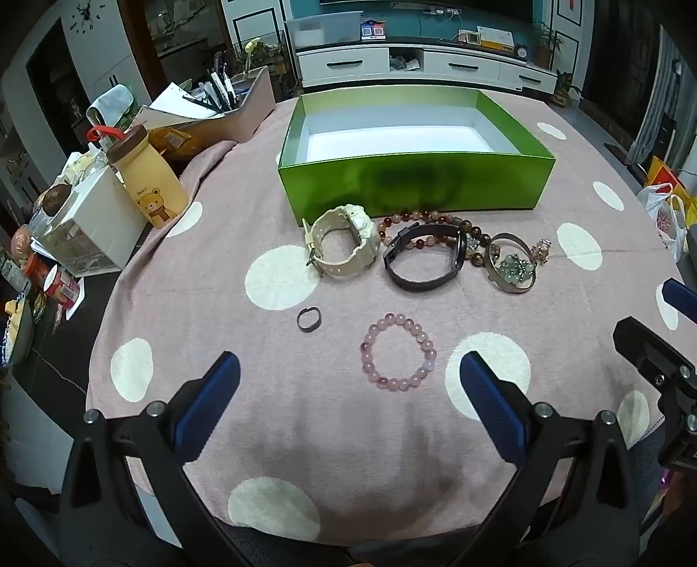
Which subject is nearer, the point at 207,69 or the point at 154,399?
the point at 154,399

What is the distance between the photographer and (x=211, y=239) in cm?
27.7

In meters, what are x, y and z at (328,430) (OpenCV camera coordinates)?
(-0.014, 0.107, 0.165)

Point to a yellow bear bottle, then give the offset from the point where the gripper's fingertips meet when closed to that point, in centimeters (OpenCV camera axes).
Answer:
[150,183], offset (-25.2, -15.3, 12.7)

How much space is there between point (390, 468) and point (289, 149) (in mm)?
294

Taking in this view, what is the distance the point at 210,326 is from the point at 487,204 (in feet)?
0.99

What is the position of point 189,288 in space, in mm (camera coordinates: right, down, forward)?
(-166, 12, 243)

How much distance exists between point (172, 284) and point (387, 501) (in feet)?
0.94

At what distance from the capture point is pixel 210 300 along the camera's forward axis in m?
0.23

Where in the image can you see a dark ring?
[308, 319]

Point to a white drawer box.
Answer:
(94, 218)

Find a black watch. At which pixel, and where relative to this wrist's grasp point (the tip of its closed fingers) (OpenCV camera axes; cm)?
[423,257], offset (6.7, -5.1, 10.4)

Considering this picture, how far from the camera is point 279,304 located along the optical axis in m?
0.22

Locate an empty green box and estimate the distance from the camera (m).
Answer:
[414,183], 0.230 m

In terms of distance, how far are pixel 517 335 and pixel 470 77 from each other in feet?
6.73

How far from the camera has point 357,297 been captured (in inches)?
8.66

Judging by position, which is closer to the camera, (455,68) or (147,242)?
(147,242)

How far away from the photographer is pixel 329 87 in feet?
5.01

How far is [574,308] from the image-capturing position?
0.19 meters

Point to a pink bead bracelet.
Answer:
(397, 353)

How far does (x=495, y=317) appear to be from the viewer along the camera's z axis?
0.641 feet

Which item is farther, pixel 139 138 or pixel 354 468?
pixel 139 138

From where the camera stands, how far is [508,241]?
0.23 metres
